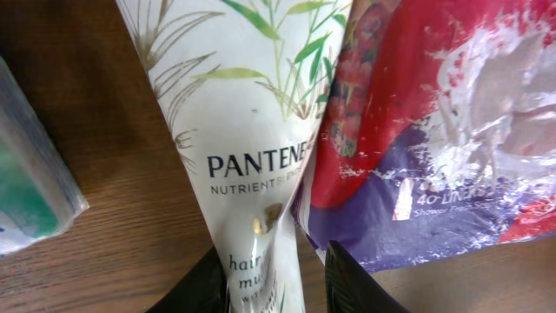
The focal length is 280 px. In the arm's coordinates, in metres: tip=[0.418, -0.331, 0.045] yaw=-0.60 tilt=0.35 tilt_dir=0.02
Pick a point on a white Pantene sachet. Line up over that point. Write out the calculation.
White Pantene sachet: at (238, 56)
Where the gripper would land: (248, 199)
Offset right in the image: about -0.013 m
Offset up in the image: about 0.063 m
Image right, in the arm's axes = (cos(yaw), sin(yaw)) = (cos(-0.60), sin(-0.60)) = (0.825, -0.565)
Image up, in the arm's axes = (-sin(yaw), cos(yaw)) = (0.565, 0.825)
Move = offset right * image right + offset up * image up = -0.013 * (0.825, -0.565) + 0.063 * (0.565, 0.825) = (0.025, 0.059) m
Target = tip + move = (0.418, -0.331) + (0.025, 0.059) = (0.443, -0.272) m
Length of the move = sqrt(0.025^2 + 0.059^2) = 0.064 m
Lined up already (within 0.02 m)? 0.064 >= 0.02, so no
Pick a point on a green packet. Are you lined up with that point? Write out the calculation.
Green packet: at (43, 201)
Where the gripper would land: (248, 199)
Offset right in the image: about -0.074 m
Offset up in the image: about 0.018 m
Image right, in the arm's axes = (cos(yaw), sin(yaw)) = (cos(-0.60), sin(-0.60)) = (0.825, -0.565)
Image up, in the arm's axes = (-sin(yaw), cos(yaw)) = (0.565, 0.825)
Move = offset right * image right + offset up * image up = -0.074 * (0.825, -0.565) + 0.018 * (0.565, 0.825) = (-0.051, 0.057) m
Target = tip + move = (0.418, -0.331) + (-0.051, 0.057) = (0.367, -0.274) m
Length of the move = sqrt((-0.051)^2 + 0.057^2) = 0.076 m
Lined up (within 0.02 m)? 0.076 >= 0.02, so no
